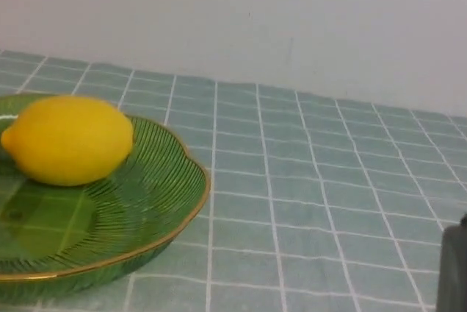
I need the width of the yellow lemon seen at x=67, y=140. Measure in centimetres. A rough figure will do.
About 7 centimetres, judging by the image.
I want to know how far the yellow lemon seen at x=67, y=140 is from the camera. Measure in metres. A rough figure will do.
Roughly 0.47 metres from the viewpoint.
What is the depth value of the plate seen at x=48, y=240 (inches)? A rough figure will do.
Approximately 17 inches.
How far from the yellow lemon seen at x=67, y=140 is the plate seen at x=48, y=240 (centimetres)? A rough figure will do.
I'd say 7 centimetres.
